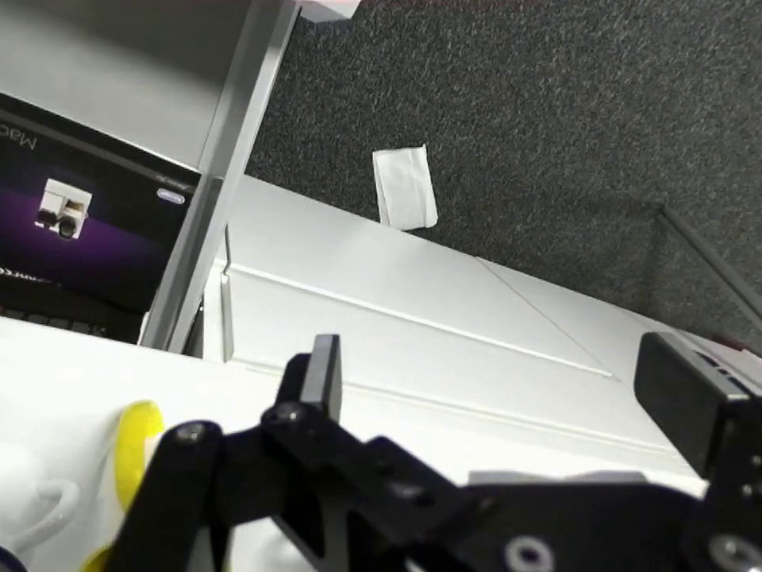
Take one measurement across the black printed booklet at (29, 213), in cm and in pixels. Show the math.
Physical size ≈ 15.3 cm
Opposite edges: (5, 277), (66, 119)
Size in the image = sqrt((66 - 5)^2 + (277 - 119)^2) = 169 px
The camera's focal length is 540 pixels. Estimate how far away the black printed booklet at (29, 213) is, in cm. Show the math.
Distance from the camera = focal length * physical size / size in the image = 540 * 15.3 / 169 = 48.9 cm
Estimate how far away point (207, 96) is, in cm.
47.4
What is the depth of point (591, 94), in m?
1.338
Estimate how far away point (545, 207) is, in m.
1.435
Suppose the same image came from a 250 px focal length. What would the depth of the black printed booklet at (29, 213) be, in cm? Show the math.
Distance from the camera = focal length * physical size / size in the image = 250 * 15.3 / 169 = 22.6 cm
